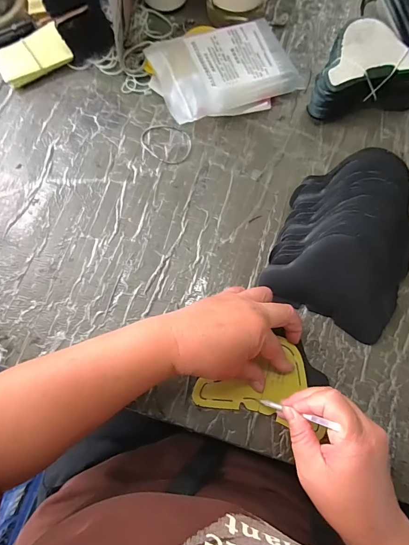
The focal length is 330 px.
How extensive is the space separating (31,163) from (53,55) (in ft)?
0.489

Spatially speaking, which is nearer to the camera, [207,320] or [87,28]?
[207,320]

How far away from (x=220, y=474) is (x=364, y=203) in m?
0.317

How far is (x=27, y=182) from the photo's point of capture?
1.351 feet

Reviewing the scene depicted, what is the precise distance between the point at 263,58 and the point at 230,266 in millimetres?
267

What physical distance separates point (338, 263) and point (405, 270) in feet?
0.267

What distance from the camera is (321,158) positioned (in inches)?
16.58

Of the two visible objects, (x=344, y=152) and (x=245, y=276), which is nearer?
(x=245, y=276)

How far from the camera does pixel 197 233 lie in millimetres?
395

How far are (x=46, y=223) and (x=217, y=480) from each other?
0.341 meters

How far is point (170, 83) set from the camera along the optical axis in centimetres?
40.9

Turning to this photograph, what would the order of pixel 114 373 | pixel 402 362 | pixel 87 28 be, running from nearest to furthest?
pixel 114 373, pixel 402 362, pixel 87 28

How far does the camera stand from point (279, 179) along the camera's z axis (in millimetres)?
415

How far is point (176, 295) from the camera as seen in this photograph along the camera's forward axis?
37.4 centimetres

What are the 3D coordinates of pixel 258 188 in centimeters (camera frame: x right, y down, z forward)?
(6.7, -10.1, 41.1)

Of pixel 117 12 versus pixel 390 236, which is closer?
pixel 390 236

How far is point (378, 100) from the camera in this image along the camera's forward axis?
0.436 metres

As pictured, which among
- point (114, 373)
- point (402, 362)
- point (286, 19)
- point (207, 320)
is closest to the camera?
point (114, 373)

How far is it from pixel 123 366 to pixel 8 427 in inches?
3.61

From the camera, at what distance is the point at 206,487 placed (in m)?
0.301

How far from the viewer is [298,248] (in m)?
0.367

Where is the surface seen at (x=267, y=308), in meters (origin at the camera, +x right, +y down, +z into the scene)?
(0.060, 0.035, 0.312)

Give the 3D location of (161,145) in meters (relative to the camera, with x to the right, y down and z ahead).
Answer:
(-0.054, -0.158, 0.426)
